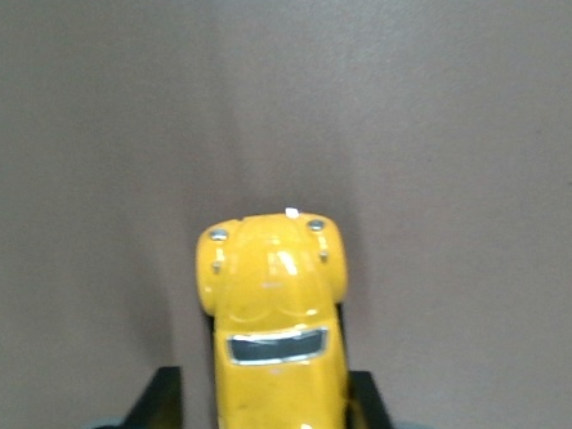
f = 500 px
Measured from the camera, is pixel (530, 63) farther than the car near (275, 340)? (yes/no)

yes

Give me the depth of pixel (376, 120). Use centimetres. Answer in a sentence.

The camera is separated from pixel (376, 120) by 16.5 centimetres.

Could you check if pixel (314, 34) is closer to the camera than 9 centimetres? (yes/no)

no

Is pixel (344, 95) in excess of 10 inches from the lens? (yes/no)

no

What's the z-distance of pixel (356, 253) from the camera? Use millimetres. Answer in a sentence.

Measured from the camera, pixel (356, 253) is 167 millimetres away.

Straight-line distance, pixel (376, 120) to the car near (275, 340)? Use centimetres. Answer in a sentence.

distance from pixel (376, 120) to the car near (275, 340) is roughly 8.0 centimetres

